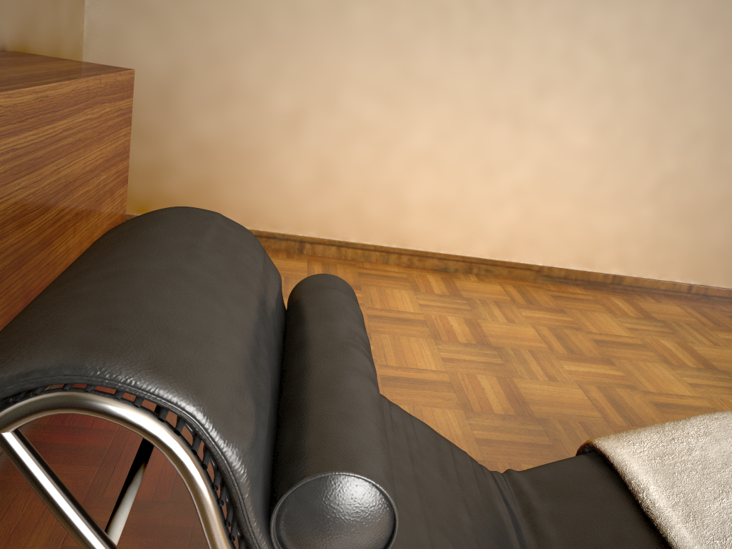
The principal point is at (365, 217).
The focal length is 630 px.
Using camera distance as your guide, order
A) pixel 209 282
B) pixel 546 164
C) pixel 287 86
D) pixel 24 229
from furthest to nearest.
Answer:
pixel 546 164 → pixel 287 86 → pixel 24 229 → pixel 209 282

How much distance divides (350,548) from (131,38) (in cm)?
289

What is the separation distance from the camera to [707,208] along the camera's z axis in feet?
11.6

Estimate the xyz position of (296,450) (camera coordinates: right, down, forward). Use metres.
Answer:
(-0.07, 0.25, 0.66)

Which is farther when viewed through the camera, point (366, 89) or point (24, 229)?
point (366, 89)

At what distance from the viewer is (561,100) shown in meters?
3.29

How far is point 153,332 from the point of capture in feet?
2.09

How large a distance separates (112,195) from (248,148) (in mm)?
1062

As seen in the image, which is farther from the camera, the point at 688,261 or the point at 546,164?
the point at 688,261

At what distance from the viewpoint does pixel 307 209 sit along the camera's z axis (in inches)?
131

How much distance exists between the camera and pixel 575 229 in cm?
349

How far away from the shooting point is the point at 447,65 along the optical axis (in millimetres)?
3186

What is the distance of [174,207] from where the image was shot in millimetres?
1064

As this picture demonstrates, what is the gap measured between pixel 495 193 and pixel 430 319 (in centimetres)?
93

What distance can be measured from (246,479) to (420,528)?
400mm

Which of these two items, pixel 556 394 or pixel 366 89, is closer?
pixel 556 394

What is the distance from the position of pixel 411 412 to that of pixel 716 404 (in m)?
1.28

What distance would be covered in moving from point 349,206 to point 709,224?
6.69 ft

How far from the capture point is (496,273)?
11.5 feet

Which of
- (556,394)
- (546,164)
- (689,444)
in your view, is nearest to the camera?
(689,444)

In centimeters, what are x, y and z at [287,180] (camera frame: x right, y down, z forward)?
(-41, -19, 327)

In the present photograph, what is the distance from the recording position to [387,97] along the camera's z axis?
3203 mm

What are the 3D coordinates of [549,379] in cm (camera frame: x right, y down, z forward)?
(70, 62, 242)
